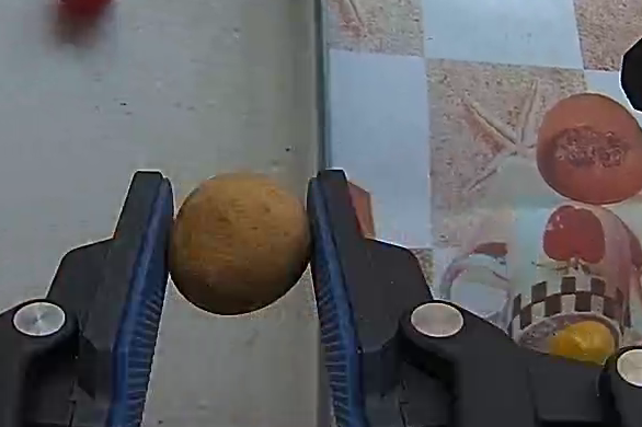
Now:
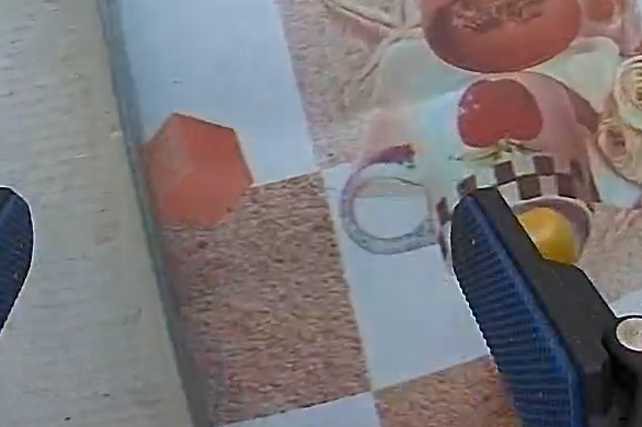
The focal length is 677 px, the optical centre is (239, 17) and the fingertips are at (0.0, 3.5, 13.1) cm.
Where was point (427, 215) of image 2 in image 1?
[505, 306]
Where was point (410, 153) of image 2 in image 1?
[503, 251]
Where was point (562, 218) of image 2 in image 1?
[608, 333]
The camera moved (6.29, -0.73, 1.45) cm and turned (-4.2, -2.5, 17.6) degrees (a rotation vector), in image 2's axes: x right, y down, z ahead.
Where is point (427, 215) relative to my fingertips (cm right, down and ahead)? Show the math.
Same point in image 1: (505, 306)
Lens distortion: too large to triangulate
Depth by eye ~ 17.6 cm
Right of the camera ~ 5.2 cm
Down from the camera ~ 5.5 cm
From the fingertips = (right, down, depth) - fingertips = (5.2, 5.5, 17.6) - (0.0, 3.5, 13.1) = (5.2, 2.0, 4.5) cm
Would closing now pinch that exact spot? no
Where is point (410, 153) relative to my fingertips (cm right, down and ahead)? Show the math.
Same point in image 1: (503, 251)
Lens distortion: too large to triangulate
Depth by eye ~ 18.2 cm
Right of the camera ~ 4.8 cm
Down from the camera ~ 3.8 cm
From the fingertips = (right, down, depth) - fingertips = (4.8, 3.8, 18.2) - (0.0, 3.5, 13.1) = (4.8, 0.3, 5.1) cm
Would closing now pinch that exact spot? no
